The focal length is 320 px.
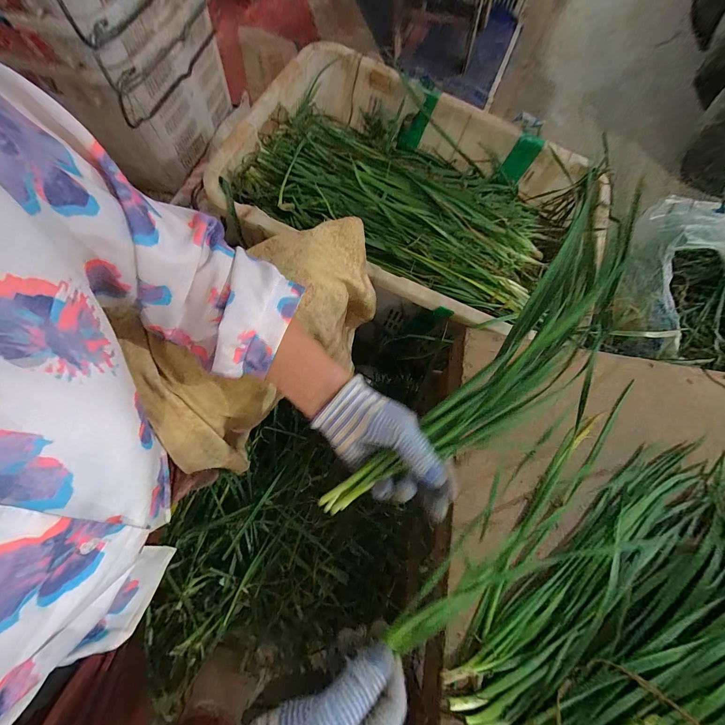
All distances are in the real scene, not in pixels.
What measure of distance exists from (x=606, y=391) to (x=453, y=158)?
2.029ft

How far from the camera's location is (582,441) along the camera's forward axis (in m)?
0.412

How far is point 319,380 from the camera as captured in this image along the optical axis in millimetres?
312

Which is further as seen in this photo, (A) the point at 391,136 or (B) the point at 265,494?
(A) the point at 391,136

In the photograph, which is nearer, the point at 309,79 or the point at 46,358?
the point at 46,358

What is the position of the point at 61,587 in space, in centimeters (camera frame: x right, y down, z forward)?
(-18.0, 13.5, 19.3)

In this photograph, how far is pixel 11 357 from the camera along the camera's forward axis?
16.5cm

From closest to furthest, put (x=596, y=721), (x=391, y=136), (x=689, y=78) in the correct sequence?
(x=596, y=721) < (x=391, y=136) < (x=689, y=78)

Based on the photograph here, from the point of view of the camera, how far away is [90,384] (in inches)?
7.85

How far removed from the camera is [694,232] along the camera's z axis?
47.9 cm

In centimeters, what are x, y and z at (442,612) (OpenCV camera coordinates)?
(6.3, 19.5, 25.1)

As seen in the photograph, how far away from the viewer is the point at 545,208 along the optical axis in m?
0.764

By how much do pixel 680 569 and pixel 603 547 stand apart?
0.082 metres

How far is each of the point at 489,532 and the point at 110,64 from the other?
1118mm

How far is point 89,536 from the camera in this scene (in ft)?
0.657

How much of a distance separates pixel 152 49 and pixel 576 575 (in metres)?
1.235

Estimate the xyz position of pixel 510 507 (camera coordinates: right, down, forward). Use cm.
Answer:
(17.5, 17.1, 38.0)

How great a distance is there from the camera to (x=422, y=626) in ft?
0.812

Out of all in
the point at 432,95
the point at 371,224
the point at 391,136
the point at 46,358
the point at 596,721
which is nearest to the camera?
the point at 46,358

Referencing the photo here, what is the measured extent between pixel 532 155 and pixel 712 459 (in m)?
0.662

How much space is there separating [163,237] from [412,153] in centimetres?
68.4

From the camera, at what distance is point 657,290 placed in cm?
54.3

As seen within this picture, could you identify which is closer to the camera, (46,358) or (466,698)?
(46,358)
